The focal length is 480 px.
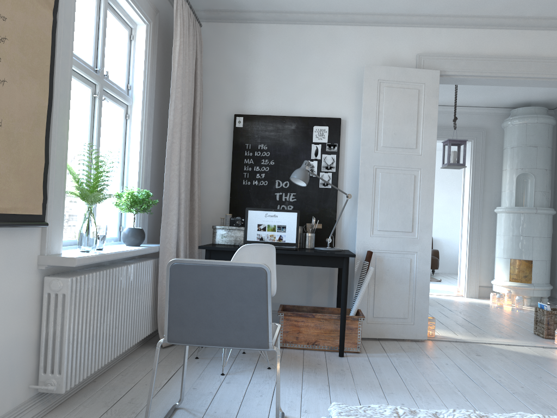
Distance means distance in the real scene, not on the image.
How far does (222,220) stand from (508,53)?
2.88 metres

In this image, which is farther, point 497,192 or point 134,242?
point 497,192

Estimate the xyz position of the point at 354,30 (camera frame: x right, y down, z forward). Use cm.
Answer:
(68, -167, 430)

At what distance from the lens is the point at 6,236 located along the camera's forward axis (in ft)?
6.59

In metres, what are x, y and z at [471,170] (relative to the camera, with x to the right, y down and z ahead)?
(2.86, -0.70, 7.14)

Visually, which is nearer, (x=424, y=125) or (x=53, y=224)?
(x=53, y=224)

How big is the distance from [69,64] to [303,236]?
2228mm

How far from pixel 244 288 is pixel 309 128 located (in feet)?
8.49

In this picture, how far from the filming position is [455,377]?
3.17 meters

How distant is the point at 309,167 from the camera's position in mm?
4249

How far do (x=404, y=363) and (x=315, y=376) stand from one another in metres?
0.78

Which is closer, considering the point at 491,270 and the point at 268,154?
the point at 268,154

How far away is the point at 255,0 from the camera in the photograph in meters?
4.07

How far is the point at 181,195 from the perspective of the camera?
12.0ft

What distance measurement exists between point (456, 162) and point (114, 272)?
4189 millimetres

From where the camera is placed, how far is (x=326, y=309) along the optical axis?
3.98 m

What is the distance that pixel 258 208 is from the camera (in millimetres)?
3943

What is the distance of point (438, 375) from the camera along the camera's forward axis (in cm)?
320

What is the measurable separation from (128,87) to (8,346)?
2.05 metres

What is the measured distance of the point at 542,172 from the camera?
6570 mm

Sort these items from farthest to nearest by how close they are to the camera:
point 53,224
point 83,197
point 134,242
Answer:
point 134,242, point 83,197, point 53,224

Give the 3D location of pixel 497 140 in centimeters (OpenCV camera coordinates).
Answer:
(326, -115, 717)

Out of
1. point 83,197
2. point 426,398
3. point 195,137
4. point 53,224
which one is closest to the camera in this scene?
point 53,224
